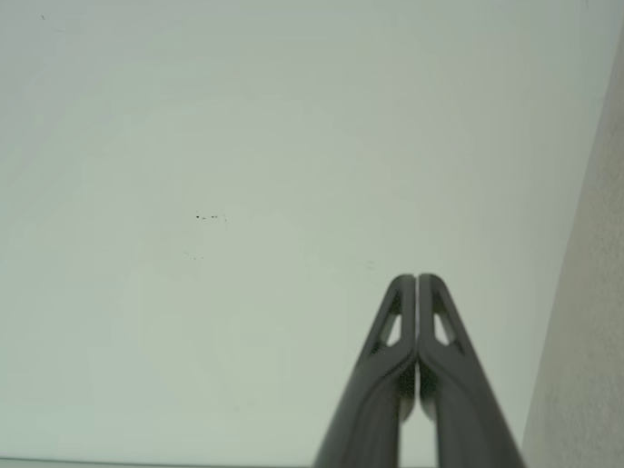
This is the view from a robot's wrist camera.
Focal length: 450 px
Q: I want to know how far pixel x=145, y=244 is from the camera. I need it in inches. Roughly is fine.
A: 29 inches
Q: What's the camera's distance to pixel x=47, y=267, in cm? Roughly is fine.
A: 78 centimetres
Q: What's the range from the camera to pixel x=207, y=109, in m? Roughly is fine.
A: 0.64 metres
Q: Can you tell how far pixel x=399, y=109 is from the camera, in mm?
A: 586 millimetres
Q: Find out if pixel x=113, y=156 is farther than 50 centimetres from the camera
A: yes
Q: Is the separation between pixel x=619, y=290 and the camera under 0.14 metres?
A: no
